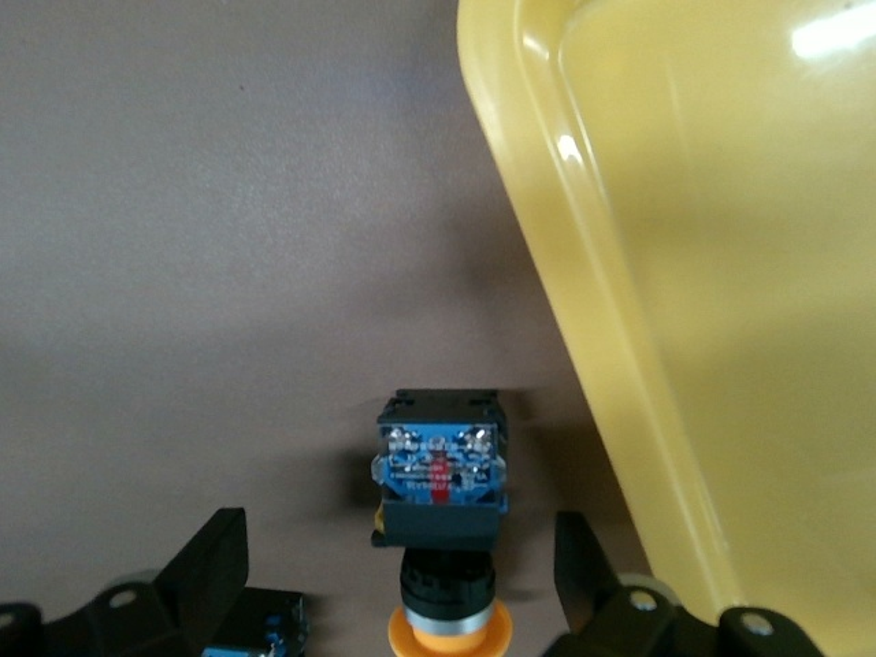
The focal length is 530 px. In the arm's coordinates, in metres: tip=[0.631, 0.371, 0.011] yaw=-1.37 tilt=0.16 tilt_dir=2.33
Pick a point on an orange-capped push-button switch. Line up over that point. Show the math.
Orange-capped push-button switch: at (438, 549)
Going straight down, the gripper lands at: (406, 523)
Offset right in the image ≈ 0.011 m
Offset up in the image ≈ -0.002 m
Image right, in the arm's axes = (cos(yaw), sin(yaw)) = (cos(-1.37), sin(-1.37)) = (0.199, -0.980)
Image up, in the arm's axes = (-sin(yaw), cos(yaw)) = (0.980, 0.199)
Move = offset right × image right + offset up × image up = 0.011 × (0.199, -0.980) + (-0.002) × (0.980, 0.199) = (0.000, -0.011) m
Goal = tip + move = (0.631, 0.371) + (0.000, -0.011) = (0.631, 0.360) m
Distance to move = √(0.000² + (-0.011)²) = 0.011 m
Lined up before the move (within 0.02 m)? 0.011 < 0.02, so yes
